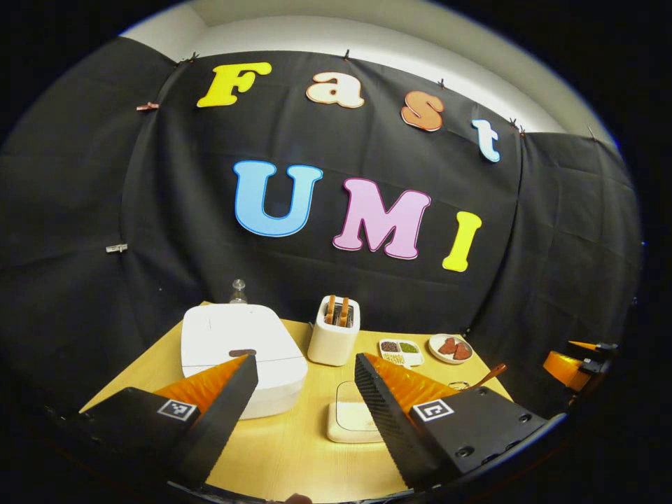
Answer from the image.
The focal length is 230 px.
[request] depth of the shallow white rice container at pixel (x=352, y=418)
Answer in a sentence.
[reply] From where the picture was taken, the shallow white rice container at pixel (x=352, y=418) is about 38.5 centimetres away.
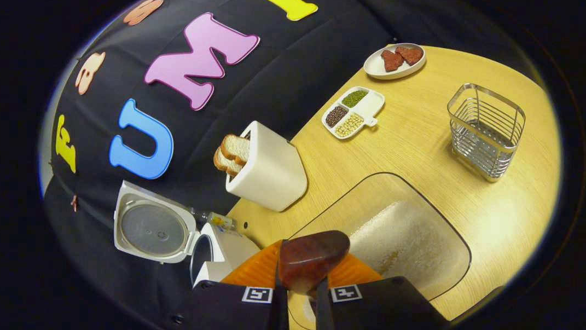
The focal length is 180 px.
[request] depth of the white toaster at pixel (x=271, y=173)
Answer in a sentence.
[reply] From where the picture was taken, the white toaster at pixel (x=271, y=173) is about 35.3 centimetres away.
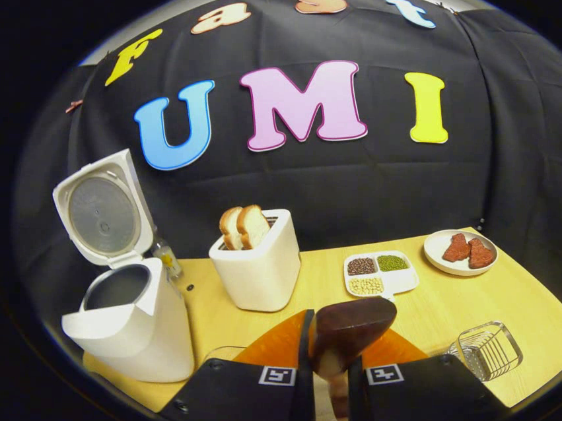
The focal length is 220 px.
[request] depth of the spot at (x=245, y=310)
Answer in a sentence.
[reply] From where the picture was taken, the spot at (x=245, y=310) is about 40.4 centimetres away.
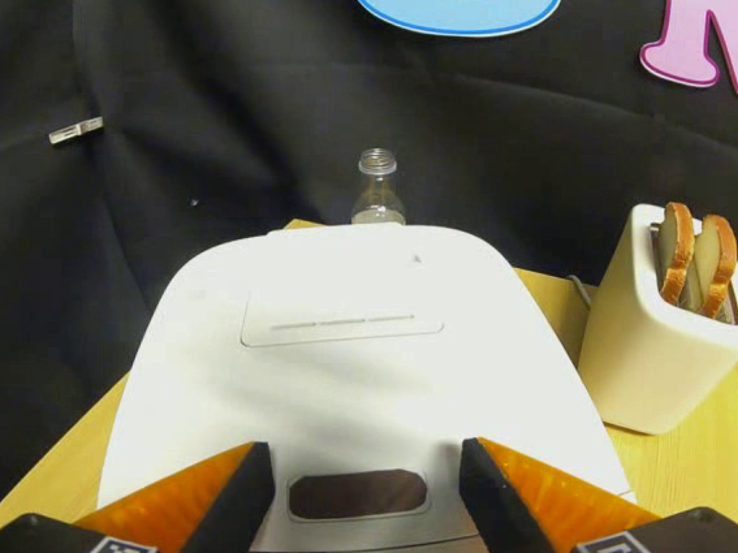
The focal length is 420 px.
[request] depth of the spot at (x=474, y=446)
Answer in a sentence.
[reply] From where the picture was taken, the spot at (x=474, y=446) is about 14.2 centimetres away.
